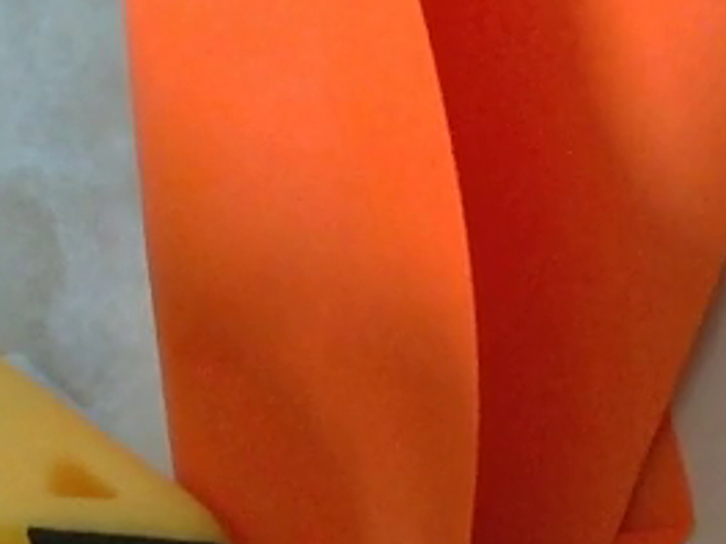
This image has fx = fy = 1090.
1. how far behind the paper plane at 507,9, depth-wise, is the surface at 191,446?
Close to 3.4 cm.
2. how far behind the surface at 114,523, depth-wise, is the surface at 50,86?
Close to 3.7 cm.
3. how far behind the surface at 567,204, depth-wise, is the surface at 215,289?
Close to 2.5 cm.
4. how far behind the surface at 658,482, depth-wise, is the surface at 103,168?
Close to 4.7 cm.
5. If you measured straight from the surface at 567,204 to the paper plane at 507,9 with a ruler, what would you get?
It's about 1.4 cm.
